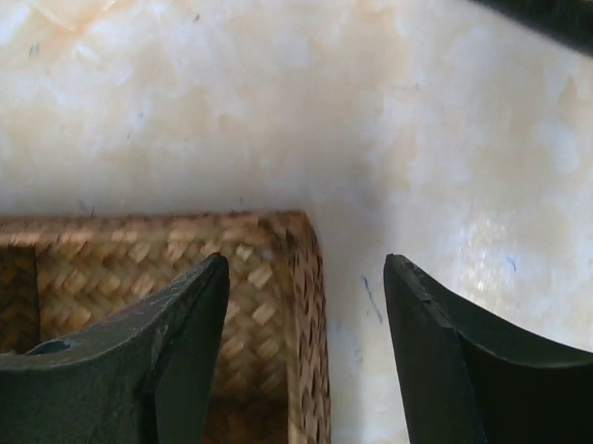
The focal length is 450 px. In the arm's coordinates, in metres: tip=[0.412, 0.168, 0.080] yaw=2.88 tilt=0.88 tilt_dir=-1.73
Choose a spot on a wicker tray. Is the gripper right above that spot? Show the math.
Wicker tray: at (0, 282)
Where the gripper would land: (325, 244)
Offset right in the picture ≈ -0.155 m
Offset up in the picture ≈ -0.019 m
Picture right, in the arm's axes = (cos(yaw), sin(yaw)) = (cos(2.88), sin(2.88)) = (-0.966, 0.259)
Picture up, in the arm's axes = (-sin(yaw), cos(yaw)) = (-0.259, -0.966)
Move = offset right × picture right + offset up × picture up = -0.155 × (-0.966, 0.259) + (-0.019) × (-0.259, -0.966) = (0.155, -0.022) m
Target = tip + move = (0.412, 0.168) + (0.155, -0.022) = (0.567, 0.146) m
Distance to move = √(0.155² + (-0.022)²) = 0.157 m
Lined up (within 0.02 m)? 0.157 ≥ 0.02, so no
